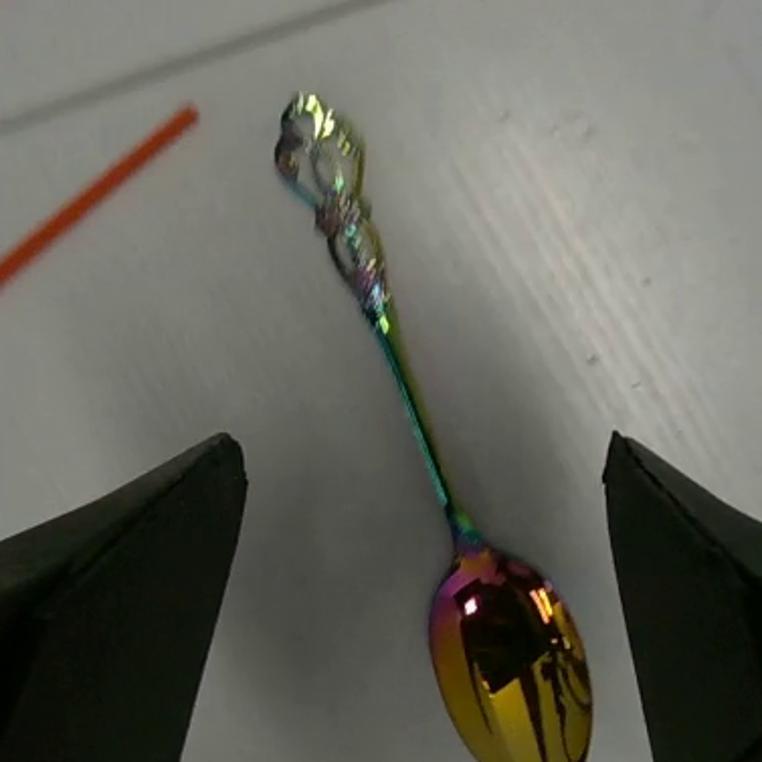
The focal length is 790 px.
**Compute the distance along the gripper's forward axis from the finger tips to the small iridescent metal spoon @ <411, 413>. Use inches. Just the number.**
2.1

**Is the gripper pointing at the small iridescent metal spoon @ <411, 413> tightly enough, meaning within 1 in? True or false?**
false

